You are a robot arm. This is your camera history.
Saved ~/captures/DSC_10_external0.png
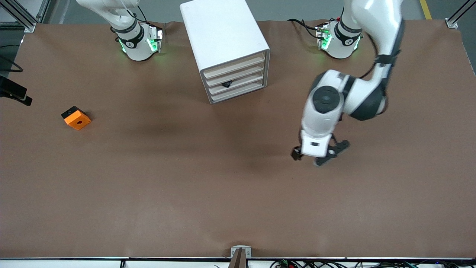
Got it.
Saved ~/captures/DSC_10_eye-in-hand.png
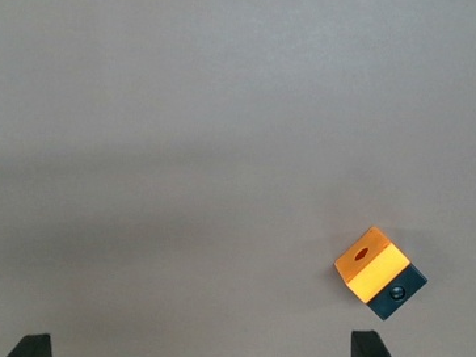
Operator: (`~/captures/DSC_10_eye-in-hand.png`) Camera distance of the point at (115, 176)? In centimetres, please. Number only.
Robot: 63.9
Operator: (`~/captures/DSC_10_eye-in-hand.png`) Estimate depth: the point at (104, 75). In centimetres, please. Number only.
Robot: 61.5
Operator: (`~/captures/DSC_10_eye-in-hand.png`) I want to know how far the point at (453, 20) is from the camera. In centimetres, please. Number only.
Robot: 60.7
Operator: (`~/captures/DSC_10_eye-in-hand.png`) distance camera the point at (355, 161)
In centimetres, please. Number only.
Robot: 64.0
